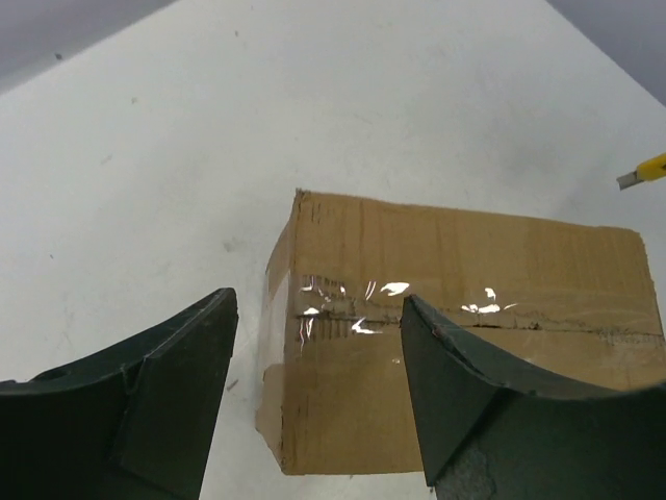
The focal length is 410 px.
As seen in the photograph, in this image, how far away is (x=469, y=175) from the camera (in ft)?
1.615

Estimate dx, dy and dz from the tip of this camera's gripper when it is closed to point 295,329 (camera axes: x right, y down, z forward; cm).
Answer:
(-1.3, 2.1, 6.0)

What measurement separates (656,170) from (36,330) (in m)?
0.519

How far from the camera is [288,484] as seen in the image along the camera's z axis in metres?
0.346

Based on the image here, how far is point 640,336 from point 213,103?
432 mm

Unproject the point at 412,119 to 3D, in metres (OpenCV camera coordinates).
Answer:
(0.100, -0.165, 0.499)

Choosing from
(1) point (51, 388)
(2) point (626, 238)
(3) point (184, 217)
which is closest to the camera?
(1) point (51, 388)

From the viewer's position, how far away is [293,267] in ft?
0.722

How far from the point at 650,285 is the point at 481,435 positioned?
27.9 cm

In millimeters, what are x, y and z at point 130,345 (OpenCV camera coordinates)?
(-46, 21, 93)

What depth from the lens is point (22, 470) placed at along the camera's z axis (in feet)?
0.175

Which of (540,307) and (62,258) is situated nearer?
(540,307)

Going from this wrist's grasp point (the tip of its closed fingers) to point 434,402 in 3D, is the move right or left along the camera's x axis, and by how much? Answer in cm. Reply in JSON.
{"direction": "right", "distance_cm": 3.0}

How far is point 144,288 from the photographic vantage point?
36.9cm

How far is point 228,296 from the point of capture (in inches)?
5.63

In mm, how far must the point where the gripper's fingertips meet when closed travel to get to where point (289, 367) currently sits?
67

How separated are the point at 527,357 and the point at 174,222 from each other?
0.321m

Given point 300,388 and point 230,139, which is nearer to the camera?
point 300,388

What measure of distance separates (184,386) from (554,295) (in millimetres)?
235

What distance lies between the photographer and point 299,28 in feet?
1.642

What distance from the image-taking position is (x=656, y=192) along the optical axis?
555 mm

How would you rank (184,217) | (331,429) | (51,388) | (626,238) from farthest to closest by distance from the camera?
1. (184,217)
2. (626,238)
3. (331,429)
4. (51,388)

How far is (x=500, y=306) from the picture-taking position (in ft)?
0.801

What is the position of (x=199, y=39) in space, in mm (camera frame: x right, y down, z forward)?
(-150, -246, 464)

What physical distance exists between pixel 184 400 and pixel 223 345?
0.111 feet

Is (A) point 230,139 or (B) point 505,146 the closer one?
(A) point 230,139

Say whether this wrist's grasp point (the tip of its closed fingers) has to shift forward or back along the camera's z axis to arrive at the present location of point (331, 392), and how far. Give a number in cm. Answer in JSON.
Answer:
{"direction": "forward", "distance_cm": 5.4}
